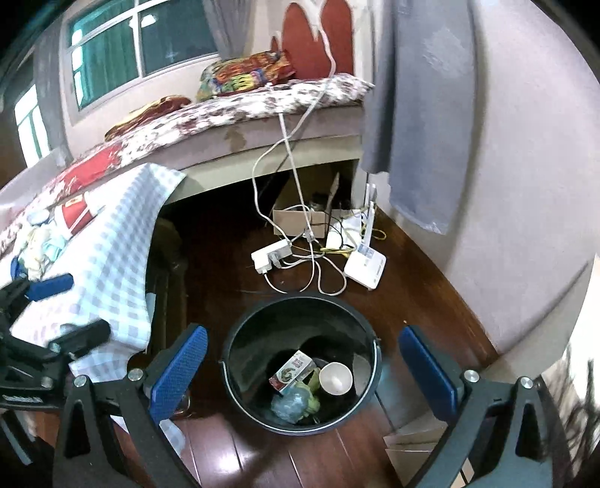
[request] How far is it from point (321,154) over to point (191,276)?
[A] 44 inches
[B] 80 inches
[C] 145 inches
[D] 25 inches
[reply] [D]
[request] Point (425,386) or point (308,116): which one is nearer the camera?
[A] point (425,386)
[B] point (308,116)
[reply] [A]
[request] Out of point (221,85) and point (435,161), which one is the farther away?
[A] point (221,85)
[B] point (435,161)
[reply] [A]
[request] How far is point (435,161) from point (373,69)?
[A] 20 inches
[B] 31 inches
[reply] [A]
